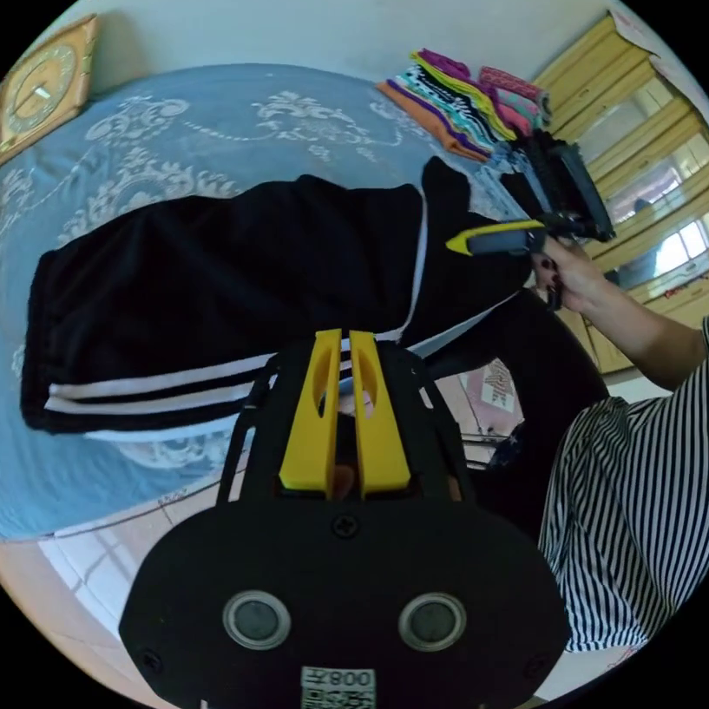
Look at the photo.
How far away does the spot at pixel 426,207 sit from the point where this was shot in centimeters? Return JSON.
=> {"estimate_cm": 61.6}
Can you tell how far the spot at pixel 141,236 is from the camera in centimeters? Return JSON.
=> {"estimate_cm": 25.7}
What's the distance to the spot at pixel 410,131 from the camera position in centimeters? Return JSON.
=> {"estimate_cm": 88.7}
is the spot at pixel 468,306 closer than 36 cm to the camera
Return JSON.
=> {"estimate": false}
What's the distance to the spot at pixel 222,313 from the camera position in centimeters? Return JSON.
=> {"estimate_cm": 34.8}
